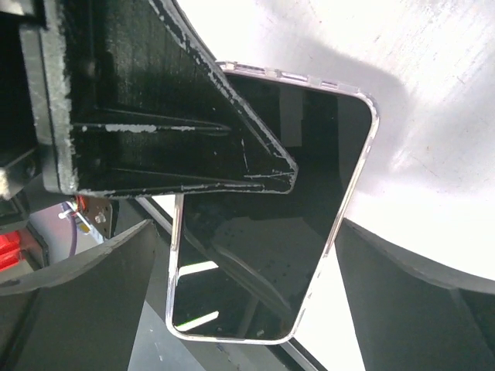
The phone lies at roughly 14 cm from the camera.
